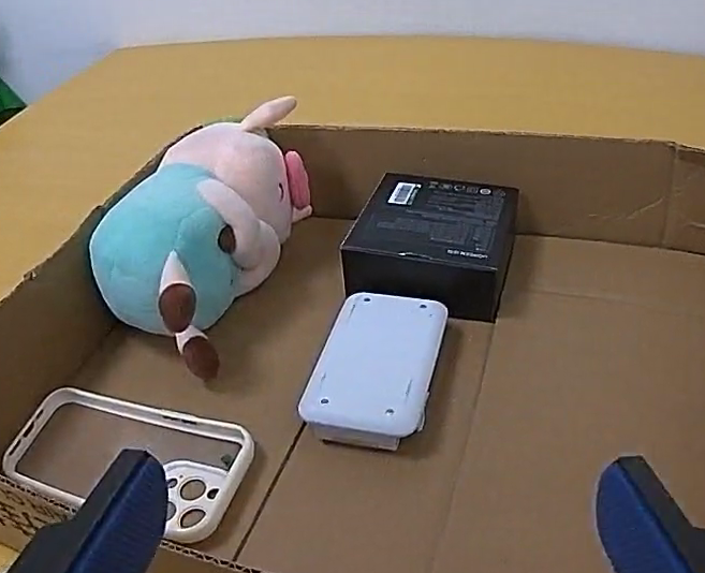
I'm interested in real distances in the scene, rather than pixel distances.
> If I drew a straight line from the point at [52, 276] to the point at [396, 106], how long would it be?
0.404 m
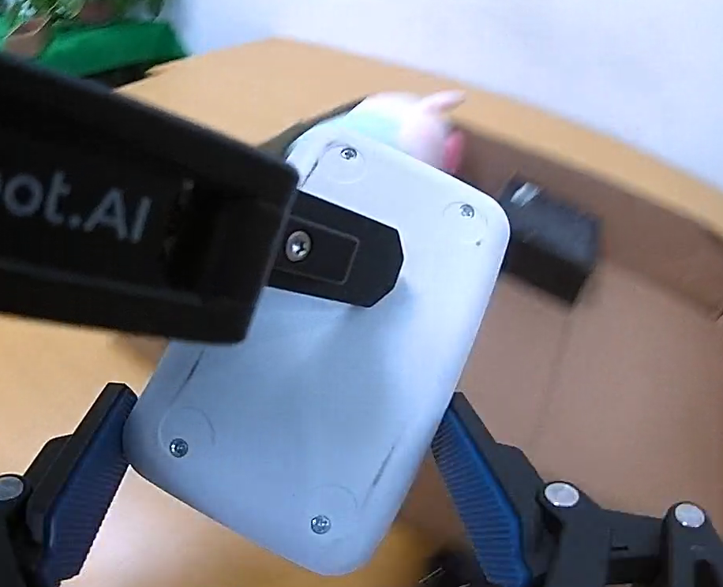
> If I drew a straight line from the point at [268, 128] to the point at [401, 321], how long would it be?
0.506 m
